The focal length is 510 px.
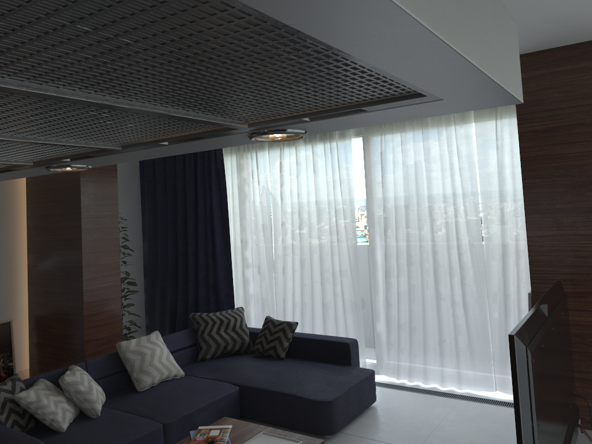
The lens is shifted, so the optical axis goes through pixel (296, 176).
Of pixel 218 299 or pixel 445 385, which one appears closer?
pixel 445 385

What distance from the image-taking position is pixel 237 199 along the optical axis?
6350 millimetres

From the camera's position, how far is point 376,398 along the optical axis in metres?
4.46

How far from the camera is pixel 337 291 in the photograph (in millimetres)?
5500

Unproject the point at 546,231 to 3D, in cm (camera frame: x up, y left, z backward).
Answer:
(-30, -138, -281)

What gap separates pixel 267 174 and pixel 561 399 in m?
4.28

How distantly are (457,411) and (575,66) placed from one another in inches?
116

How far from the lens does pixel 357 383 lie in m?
4.20

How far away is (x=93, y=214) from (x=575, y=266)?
4.48 m

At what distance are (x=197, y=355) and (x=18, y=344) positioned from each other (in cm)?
225

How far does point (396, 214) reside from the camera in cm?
508

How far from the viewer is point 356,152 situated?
553cm

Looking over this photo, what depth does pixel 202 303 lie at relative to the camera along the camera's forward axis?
21.2ft

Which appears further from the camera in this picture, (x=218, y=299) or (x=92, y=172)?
(x=218, y=299)

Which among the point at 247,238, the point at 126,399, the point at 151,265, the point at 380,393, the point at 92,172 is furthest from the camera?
the point at 151,265

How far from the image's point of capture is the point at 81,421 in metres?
3.62

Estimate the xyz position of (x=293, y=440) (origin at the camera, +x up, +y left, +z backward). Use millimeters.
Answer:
(-1598, 16, -3086)

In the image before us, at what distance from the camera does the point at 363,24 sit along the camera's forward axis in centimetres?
19

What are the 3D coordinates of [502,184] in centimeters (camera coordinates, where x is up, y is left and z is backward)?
(-7, -181, -449)

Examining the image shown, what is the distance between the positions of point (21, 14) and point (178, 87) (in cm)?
11

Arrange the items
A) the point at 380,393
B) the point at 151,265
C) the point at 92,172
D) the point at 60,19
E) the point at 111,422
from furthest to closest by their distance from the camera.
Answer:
the point at 151,265, the point at 92,172, the point at 380,393, the point at 111,422, the point at 60,19

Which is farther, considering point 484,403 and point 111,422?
point 484,403

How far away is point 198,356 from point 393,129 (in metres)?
2.99
